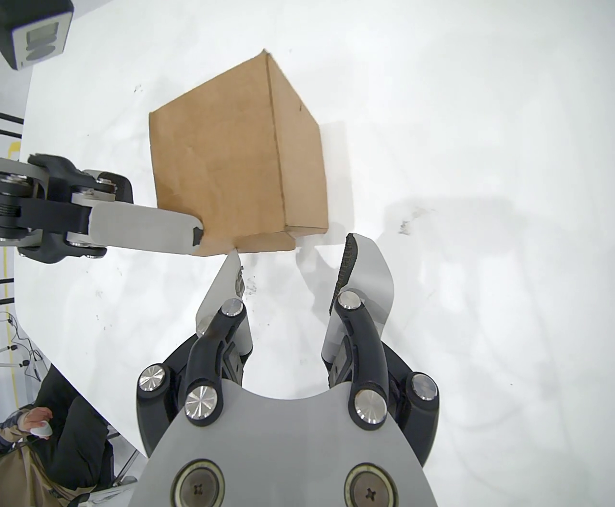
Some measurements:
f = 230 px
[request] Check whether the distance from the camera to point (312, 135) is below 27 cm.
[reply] yes
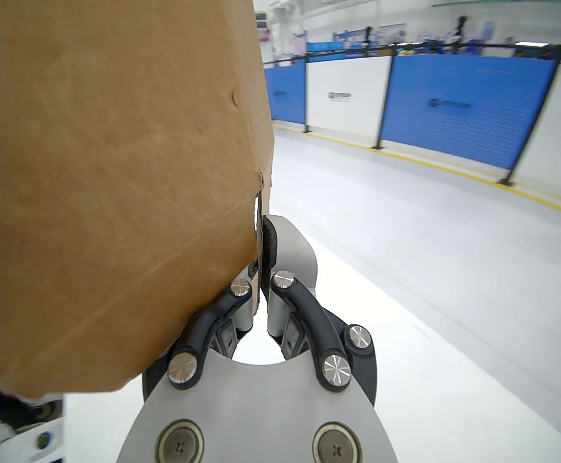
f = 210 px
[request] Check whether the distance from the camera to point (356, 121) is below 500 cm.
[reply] yes
